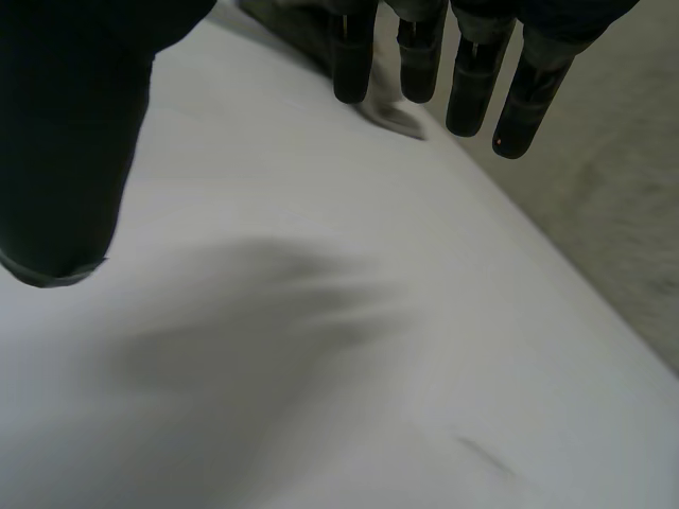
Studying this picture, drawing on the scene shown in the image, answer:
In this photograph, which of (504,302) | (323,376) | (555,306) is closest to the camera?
(323,376)

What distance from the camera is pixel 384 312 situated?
0.261 meters

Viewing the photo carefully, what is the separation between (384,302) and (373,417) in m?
0.085

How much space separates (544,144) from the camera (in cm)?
67.7

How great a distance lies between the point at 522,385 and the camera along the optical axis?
0.970ft

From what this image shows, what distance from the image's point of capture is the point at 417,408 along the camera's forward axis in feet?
0.718

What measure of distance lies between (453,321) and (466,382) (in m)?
0.052

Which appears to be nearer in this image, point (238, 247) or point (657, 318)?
point (238, 247)

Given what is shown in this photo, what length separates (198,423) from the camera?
0.151 m

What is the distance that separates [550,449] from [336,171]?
10.10 inches

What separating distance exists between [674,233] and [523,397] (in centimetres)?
45.2

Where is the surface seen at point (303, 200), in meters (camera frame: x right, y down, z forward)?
(-0.022, -0.035, 0.296)

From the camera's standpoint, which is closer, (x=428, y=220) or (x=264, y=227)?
(x=264, y=227)

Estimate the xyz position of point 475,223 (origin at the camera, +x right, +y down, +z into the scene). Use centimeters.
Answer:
(16.5, -3.3, 49.2)

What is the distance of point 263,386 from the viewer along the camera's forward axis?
176mm

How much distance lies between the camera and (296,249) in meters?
0.253

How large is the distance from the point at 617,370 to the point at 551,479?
25.8 centimetres

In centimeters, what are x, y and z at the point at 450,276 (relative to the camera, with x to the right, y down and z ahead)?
(9.5, 2.1, 34.8)

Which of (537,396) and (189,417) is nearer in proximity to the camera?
(189,417)

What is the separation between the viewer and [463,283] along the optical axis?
35.3 centimetres

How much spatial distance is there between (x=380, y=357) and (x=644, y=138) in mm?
588

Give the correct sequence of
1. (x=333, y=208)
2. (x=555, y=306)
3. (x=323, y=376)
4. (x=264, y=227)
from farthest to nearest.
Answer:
(x=555, y=306) → (x=333, y=208) → (x=264, y=227) → (x=323, y=376)

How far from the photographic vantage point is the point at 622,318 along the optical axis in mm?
604
